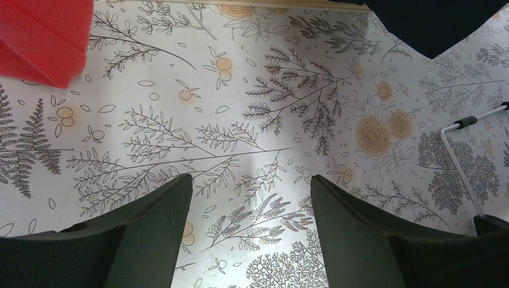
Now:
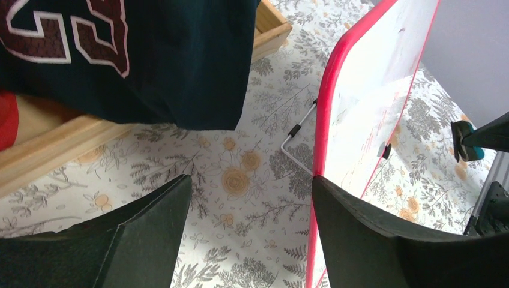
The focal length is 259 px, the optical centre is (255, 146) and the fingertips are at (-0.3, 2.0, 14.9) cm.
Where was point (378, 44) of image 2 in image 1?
out of view
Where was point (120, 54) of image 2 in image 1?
out of view
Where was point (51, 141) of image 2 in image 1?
out of view
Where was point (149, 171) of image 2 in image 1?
[286, 65]
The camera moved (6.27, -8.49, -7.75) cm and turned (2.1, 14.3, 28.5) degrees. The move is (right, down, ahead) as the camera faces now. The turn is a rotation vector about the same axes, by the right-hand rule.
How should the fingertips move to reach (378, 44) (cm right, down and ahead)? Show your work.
Same point in image 1: out of view, so can't triangulate
Estimated depth ≈ 15.6 cm
Right of the camera = (x − centre x) × depth ÷ focal length = (378 − 255) × 15.6 ÷ 259 = 7.4 cm
Down from the camera = (y − centre y) × depth ÷ focal length = (44 − 146) × 15.6 ÷ 259 = -6.1 cm
Offset = (right, down, depth) − fingertips = (7.4, -6.1, 15.6) − (-0.3, 2.0, 14.9) = (7.7, -8.1, 0.7) cm
Between the fingers? no
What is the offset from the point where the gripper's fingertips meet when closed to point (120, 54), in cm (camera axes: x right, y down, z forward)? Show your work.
Same point in image 1: out of view, so can't triangulate
Estimated depth ≈ 21.6 cm
Right of the camera = (x − centre x) × depth ÷ focal length = (120 − 255) × 21.6 ÷ 259 = -11.3 cm
Down from the camera = (y − centre y) × depth ÷ focal length = (54 − 146) × 21.6 ÷ 259 = -7.7 cm
Offset = (right, down, depth) − fingertips = (-11.3, -7.7, 21.6) − (-0.3, 2.0, 14.9) = (-11.0, -9.7, 6.7) cm
Between the fingers? no
